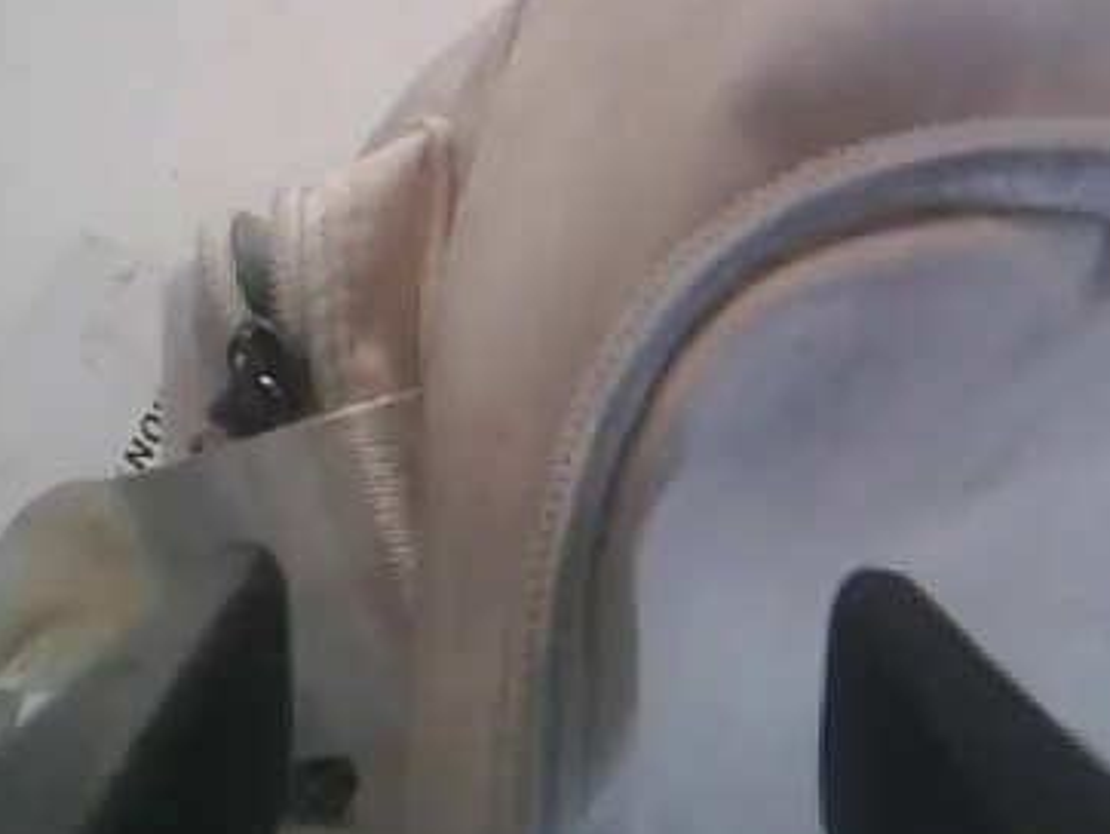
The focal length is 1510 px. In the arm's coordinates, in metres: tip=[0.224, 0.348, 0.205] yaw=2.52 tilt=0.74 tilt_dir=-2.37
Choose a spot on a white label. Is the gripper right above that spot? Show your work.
White label: pixel (68, 412)
Spot straight below the gripper: (382, 781)
Error right in the picture ≈ -0.069 m
Error up in the picture ≈ 0.071 m
Picture right, in the arm's axes = (cos(yaw), sin(yaw)) = (cos(2.52), sin(2.52)) = (-0.813, 0.582)
Picture up, in the arm's axes = (-sin(yaw), cos(yaw)) = (-0.582, -0.813)
Move = error right · picture right + error up · picture up = -0.069 · (-0.813, 0.582) + 0.071 · (-0.582, -0.813) = (0.015, -0.098) m
New position = tip + move = (0.224, 0.348) + (0.015, -0.098) = (0.239, 0.250) m
Length of the move = √(0.015² + (-0.098)²) = 0.099 m
Lined up (within 0.02 m)? 0.099 ≥ 0.02, so no
